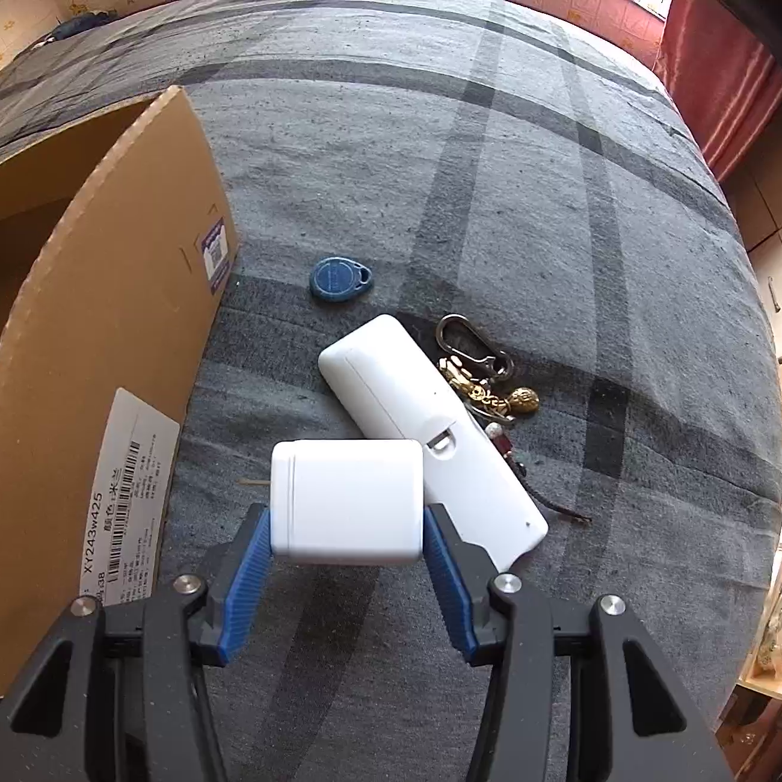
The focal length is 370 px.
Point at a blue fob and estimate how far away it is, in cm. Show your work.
Pixel: (341, 279)
Edges: (309, 279), (372, 279)
Size in pixels = 372 − 309 = 63 px
Physical size ≈ 3.4 cm
Distance = focal length × physical size / size in pixels = 370 × 3.4 / 63 = 20.0 cm
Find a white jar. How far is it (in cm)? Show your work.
Pixel: (346, 500)
Edges: (269, 502), (423, 502)
Size in pixels = 423 − 269 = 154 px
Physical size ≈ 4.8 cm
Distance = focal length × physical size / size in pixels = 370 × 4.8 / 154 = 11.5 cm
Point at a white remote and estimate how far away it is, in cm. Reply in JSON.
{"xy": [415, 414], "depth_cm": 16.0}
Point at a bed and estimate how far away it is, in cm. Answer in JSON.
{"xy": [565, 240], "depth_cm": 19.5}
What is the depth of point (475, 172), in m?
0.208
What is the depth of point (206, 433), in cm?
17.5
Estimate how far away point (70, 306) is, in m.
0.080
